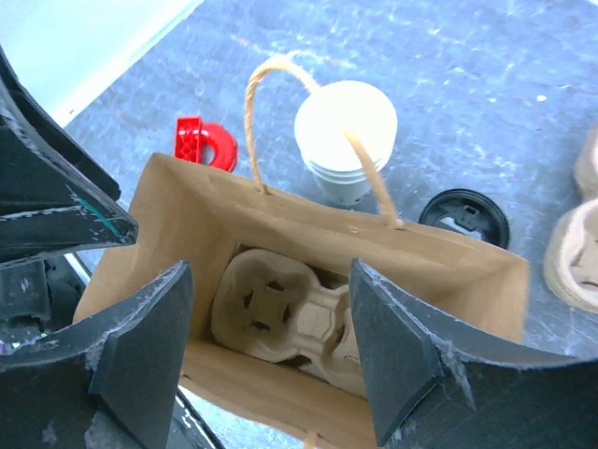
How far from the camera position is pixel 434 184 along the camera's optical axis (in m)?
0.49

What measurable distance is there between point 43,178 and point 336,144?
0.24 m

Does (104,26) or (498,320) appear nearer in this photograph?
(498,320)

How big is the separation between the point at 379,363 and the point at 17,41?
0.65 meters

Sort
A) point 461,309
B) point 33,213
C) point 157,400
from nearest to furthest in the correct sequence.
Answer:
point 157,400 < point 33,213 < point 461,309

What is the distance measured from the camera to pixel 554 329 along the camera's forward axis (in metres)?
0.43

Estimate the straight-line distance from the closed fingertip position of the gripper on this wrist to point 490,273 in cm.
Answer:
13.7

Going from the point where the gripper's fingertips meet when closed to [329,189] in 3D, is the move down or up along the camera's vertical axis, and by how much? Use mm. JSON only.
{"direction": "up", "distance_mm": 53}

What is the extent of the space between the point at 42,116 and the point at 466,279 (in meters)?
0.25

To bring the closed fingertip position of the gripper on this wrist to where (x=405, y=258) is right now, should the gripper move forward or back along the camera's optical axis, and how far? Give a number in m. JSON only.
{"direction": "forward", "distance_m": 0.109}

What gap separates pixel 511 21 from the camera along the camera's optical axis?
541mm

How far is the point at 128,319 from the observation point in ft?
0.29

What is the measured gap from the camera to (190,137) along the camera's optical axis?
52.4 cm

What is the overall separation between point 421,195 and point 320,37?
0.27 metres

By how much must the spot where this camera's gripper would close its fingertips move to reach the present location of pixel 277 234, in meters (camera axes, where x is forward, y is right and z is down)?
(0.188, -0.007, -0.009)

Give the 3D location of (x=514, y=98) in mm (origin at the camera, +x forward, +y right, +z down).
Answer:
(511, 264, -155)

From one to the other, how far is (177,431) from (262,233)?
0.853 ft

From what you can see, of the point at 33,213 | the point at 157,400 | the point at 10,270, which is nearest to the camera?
the point at 157,400

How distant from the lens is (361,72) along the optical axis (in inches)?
21.46

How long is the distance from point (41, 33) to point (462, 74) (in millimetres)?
572

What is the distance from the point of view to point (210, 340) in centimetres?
41.7

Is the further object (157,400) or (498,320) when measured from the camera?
(498,320)

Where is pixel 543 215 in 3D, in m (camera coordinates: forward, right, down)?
(0.468, 0.273, -0.010)

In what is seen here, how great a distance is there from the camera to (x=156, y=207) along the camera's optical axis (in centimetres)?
27.8

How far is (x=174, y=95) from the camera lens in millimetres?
569

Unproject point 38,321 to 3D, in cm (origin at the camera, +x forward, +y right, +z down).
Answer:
(39.0, -26.4, 9.8)

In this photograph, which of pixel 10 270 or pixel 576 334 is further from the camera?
pixel 576 334
